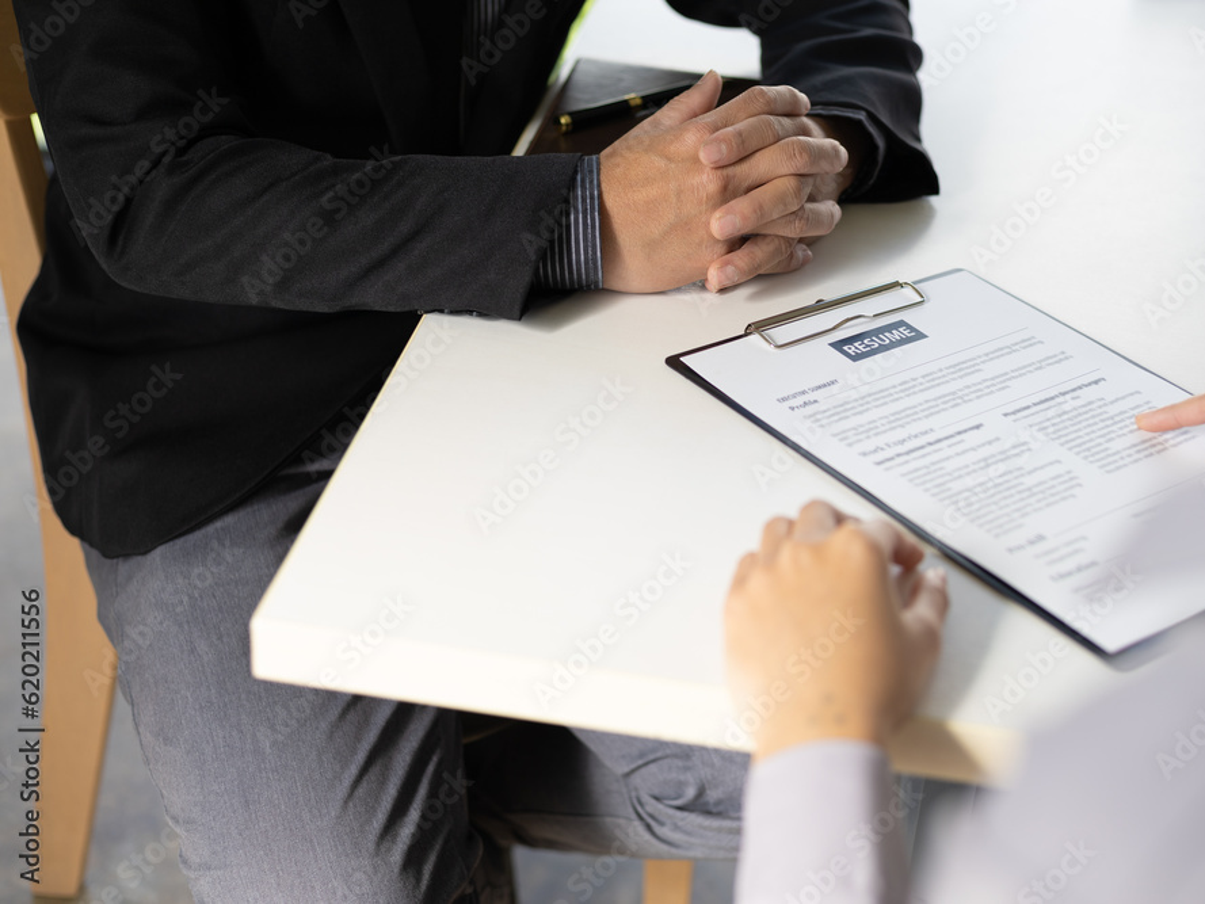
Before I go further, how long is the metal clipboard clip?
Approximately 4.2 in.

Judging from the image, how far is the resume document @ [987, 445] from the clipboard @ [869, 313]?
Approximately 5.9 in.

